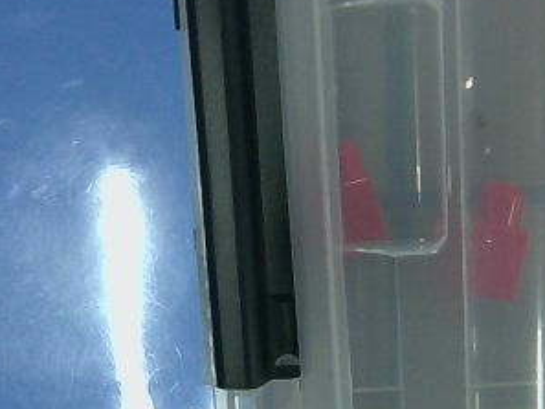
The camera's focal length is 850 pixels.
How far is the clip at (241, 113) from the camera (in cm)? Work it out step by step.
True size ≈ 2.7 cm
Edge pixels: (195, 117), (279, 111)
Apparent size = √((279 − 195)² + (117 − 111)²) = 84 px
Depth = focal length × true size ÷ apparent size = 850 × 2.7 ÷ 84 = 27.3 cm
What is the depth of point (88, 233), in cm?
45.6
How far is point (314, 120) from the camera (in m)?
0.273
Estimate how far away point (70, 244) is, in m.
0.458
